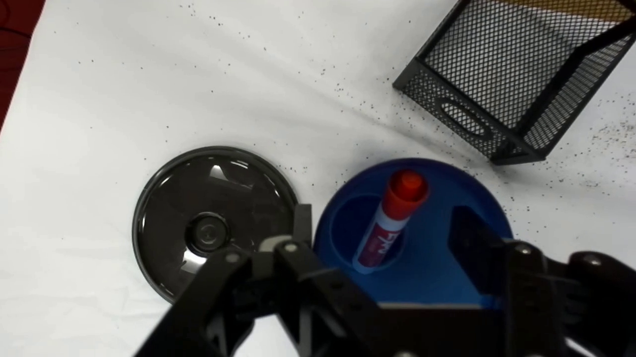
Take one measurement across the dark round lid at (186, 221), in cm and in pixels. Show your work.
Actual size ≈ 11.6 cm
Endpoints: (134, 253), (276, 169)
Size in pixels = √((276 - 134)² + (253 - 169)²) = 165 px
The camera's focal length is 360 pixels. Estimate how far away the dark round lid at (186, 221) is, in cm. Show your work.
Distance from the camera = focal length · actual size / size in pixels = 360 · 11.6 / 165 = 25.3 cm
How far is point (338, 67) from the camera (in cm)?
26.8
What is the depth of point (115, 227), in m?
0.265
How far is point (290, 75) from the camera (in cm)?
26.7
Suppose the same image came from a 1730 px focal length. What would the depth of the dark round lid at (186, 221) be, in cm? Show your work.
Distance from the camera = focal length · actual size / size in pixels = 1730 · 11.6 / 165 = 121.6 cm
